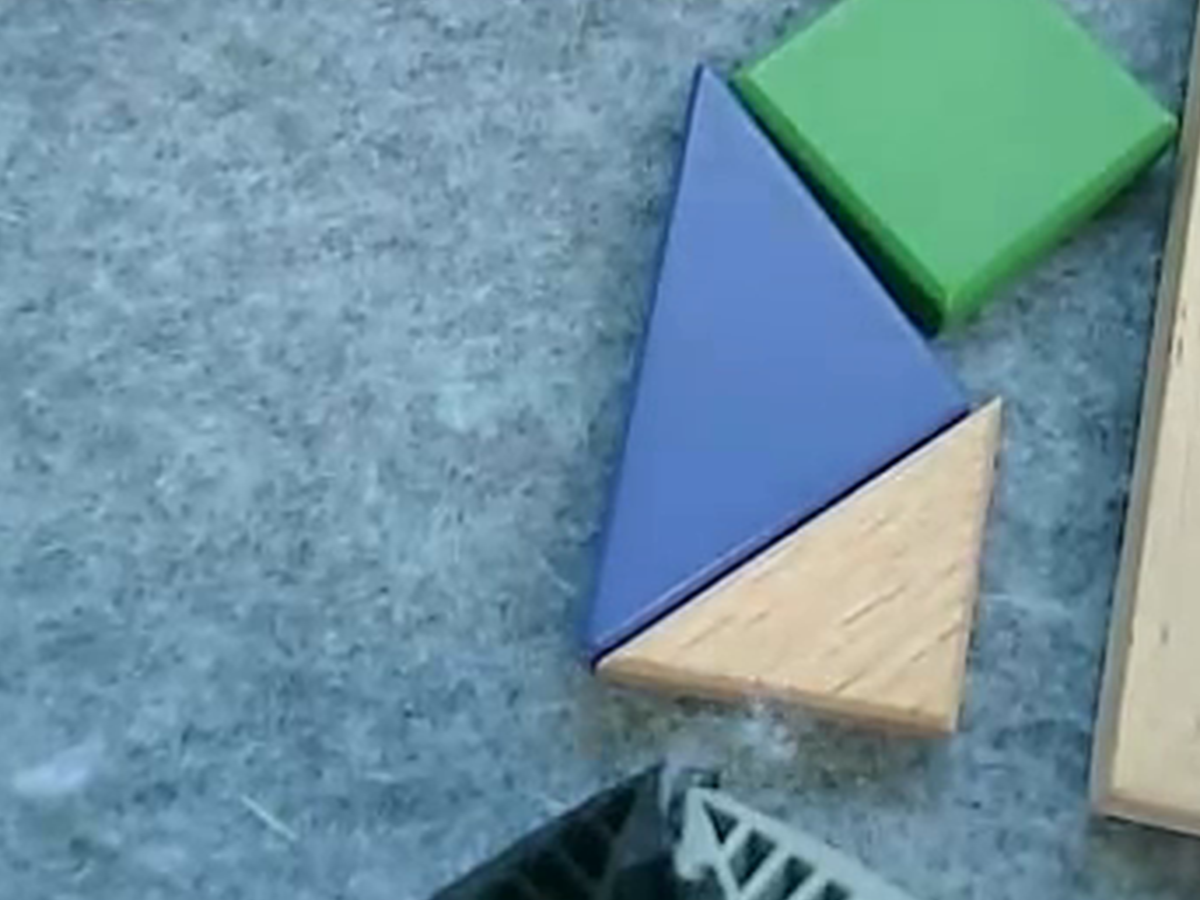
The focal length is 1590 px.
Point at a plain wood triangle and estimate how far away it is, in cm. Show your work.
Location: (841, 611)
Edge pixels: (796, 533), (928, 735)
Size in pixels = sqrt((928 - 796)^2 + (735 - 533)^2) = 241 px
True size: about 2.2 cm
Depth = focal length * true size / size in pixels = 1590 * 2.2 / 241 = 14.5 cm
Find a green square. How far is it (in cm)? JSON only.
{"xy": [953, 106], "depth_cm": 16.1}
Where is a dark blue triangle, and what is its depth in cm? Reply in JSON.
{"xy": [753, 369], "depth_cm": 15.2}
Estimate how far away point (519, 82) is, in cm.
16.3
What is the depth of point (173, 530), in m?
0.147
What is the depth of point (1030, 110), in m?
0.163
